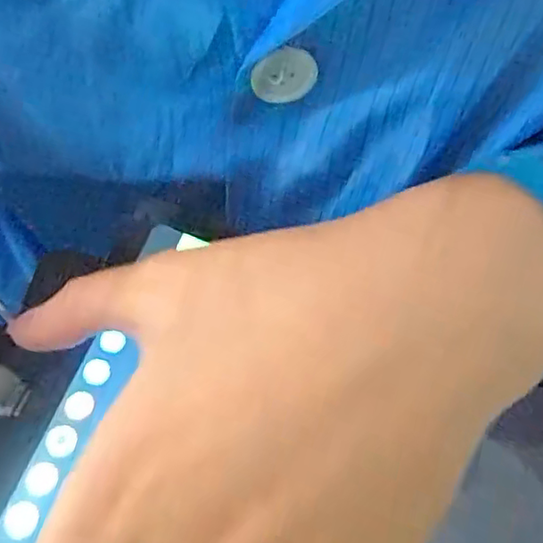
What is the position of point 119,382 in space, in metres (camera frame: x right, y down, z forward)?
(-0.045, 0.031, 0.172)

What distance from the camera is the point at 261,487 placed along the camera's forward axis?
4.44 inches

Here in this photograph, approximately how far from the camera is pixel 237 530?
112 millimetres

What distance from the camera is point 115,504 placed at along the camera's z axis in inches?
4.51

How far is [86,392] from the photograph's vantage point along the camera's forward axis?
167 mm

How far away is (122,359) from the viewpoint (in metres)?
0.174

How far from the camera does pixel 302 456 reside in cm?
11.4

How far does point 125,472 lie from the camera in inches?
4.57

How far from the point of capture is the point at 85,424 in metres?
0.164

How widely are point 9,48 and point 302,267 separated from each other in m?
0.128

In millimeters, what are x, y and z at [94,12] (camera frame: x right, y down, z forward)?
(-56, -81, 170)

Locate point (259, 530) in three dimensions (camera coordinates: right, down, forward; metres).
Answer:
(-0.003, 0.045, 0.113)

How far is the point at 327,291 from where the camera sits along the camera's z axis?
12.0 cm
